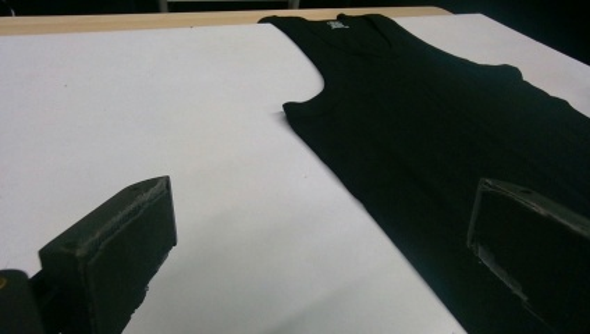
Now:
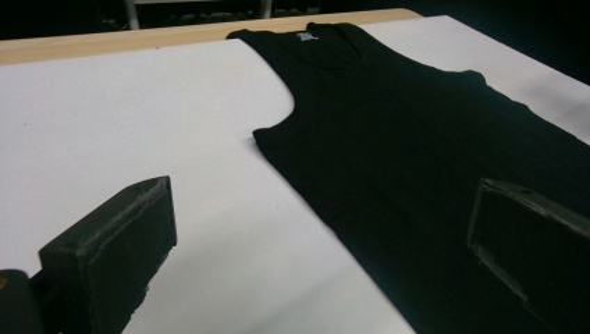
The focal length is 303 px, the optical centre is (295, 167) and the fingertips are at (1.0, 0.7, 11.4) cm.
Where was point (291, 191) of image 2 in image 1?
[319, 163]
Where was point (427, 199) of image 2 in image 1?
[460, 182]
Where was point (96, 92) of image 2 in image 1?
[130, 62]
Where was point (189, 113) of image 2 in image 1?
[220, 86]
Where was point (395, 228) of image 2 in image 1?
[427, 207]
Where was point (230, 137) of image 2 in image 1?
[259, 109]
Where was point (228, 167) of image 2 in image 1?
[257, 137]
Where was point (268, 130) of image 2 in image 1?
[298, 104]
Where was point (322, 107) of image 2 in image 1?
[352, 89]
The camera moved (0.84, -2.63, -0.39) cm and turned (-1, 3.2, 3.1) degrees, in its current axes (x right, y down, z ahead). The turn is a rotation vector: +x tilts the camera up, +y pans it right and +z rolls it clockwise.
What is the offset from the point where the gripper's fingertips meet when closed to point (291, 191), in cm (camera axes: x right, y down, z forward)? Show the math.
In image 1: (319, 163)
Lens distortion: small
Corrected for the turn = (319, 163) rotated by (1, -3.2, -3.1) degrees = (302, 157)
Disparity in y = 157 - 191 = -34 px
Pixels from centre = 157 - 167 = -10 px
Depth = (focal length · move down - pixels from centre · move ahead) / disparity = (303 · (-2.63) - (-10) · (-0.39)) / (-34) = (-796.89 - 3.9) / (-34) = -800.79 / (-34) = 23.6 cm
Right of the camera = (x - centre x) · depth / focal length = (291 - 295) · 23.6 / 303 = -0.3 cm
Down from the camera = (y - centre y) · depth / focal length = (191 - 167) · 23.6 / 303 = 1.9 cm
From the fingertips = (right, down, depth) - fingertips = (-0.3, 1.9, 23.6) - (1.0, 0.7, 11.4) = (-1.3, 1.2, 12.2) cm
Between the fingers? no
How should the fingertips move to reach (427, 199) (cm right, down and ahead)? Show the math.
In image 1: (460, 182)
Lens distortion: small
Corrected for the turn = (460, 182) rotated by (1, -3.2, -3.1) degrees = (439, 168)
Disparity in y = 168 - 199 = -31 px
Pixels from centre = 168 - 167 = 1 px
Depth = (focal length · move down - pixels from centre · move ahead) / disparity = (303 · (-2.63) - 1 · (-0.39)) / (-31) = (-796.89 - (-0.39)) / (-31) = -796.5 / (-31) = 25.7 cm
Right of the camera = (x - centre x) · depth / focal length = (427 - 295) · 25.7 / 303 = 11.2 cm
Down from the camera = (y - centre y) · depth / focal length = (199 - 167) · 25.7 / 303 = 2.7 cm
From the fingertips = (right, down, depth) - fingertips = (11.2, 2.7, 25.7) - (1.0, 0.7, 11.4) = (10.2, 2.0, 14.3) cm
Between the fingers? no
